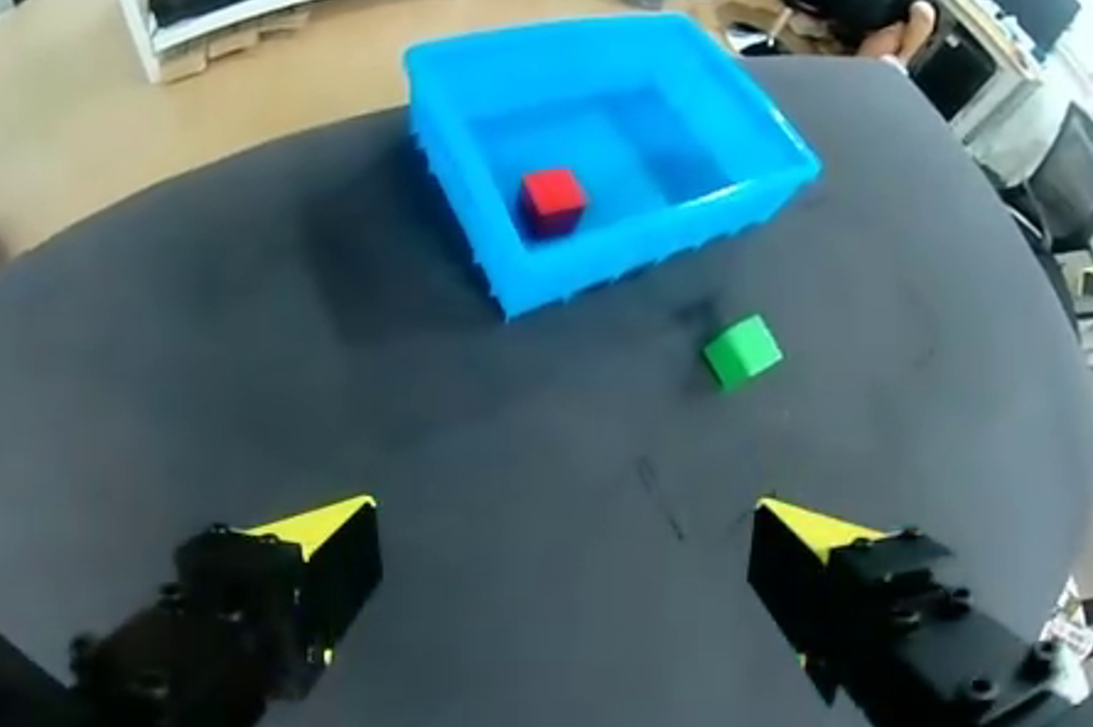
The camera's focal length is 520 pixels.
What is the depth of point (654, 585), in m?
0.241
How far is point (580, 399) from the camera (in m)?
0.278
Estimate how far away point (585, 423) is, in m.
0.272
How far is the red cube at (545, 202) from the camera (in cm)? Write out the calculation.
Real span ≈ 3.7 cm
Edges: (521, 202), (585, 202)
Span in the image = 585 − 521 = 64 px
Depth = focal length × real span ÷ span in the image = 520 × 3.7 ÷ 64 = 30.1 cm
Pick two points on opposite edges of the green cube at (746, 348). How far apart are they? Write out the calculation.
Real span ≈ 4.3 cm
Edges: (709, 369), (772, 335)
Span in the image = √((772 − 709)² + (369 − 335)²) = 72 px
